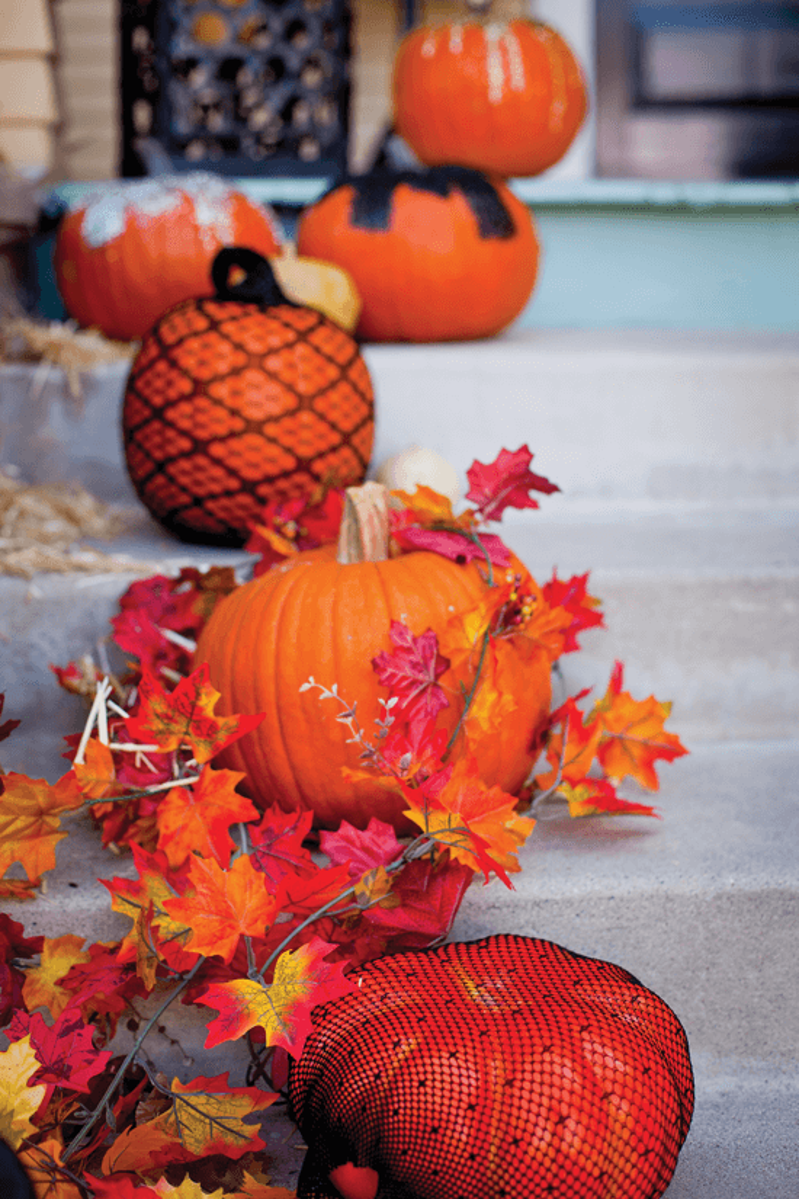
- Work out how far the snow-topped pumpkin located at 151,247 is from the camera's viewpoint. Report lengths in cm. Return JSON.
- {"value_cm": 176.0}
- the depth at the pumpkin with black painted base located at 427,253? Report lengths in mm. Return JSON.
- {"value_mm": 1744}
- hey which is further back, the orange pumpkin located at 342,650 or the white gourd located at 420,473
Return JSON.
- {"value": "white gourd"}
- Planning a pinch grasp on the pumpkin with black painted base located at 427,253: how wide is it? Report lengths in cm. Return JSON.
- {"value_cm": 27.3}
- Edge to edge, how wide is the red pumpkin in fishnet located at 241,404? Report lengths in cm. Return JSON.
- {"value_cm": 22.9}
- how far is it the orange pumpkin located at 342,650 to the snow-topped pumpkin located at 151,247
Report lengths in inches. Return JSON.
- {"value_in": 30.9}
